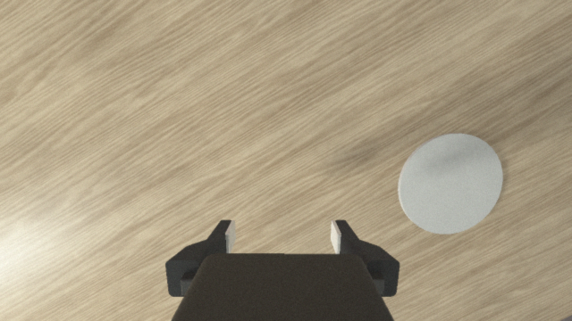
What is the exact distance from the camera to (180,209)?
0.205 metres

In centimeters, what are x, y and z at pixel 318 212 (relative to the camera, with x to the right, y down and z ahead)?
(2.9, 4.7, 21.0)

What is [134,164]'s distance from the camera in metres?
0.197

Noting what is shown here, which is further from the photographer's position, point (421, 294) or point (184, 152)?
point (421, 294)

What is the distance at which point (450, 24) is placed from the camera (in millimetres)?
187

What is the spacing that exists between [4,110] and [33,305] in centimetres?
17.8

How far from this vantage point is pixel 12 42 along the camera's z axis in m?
0.178

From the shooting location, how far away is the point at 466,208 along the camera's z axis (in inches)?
8.26

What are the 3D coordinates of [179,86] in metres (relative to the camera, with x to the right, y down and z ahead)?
(-0.086, -0.060, 0.188)

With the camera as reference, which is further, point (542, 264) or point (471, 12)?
point (542, 264)

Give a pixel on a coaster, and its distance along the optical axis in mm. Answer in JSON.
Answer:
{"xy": [450, 183], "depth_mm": 205}

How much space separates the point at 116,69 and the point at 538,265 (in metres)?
0.421

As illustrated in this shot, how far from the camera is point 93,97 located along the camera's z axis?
187 mm

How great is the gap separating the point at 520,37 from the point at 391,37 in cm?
10.7

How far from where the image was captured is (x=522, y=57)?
0.193 meters

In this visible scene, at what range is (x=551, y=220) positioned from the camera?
0.219 meters

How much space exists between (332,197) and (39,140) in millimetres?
250
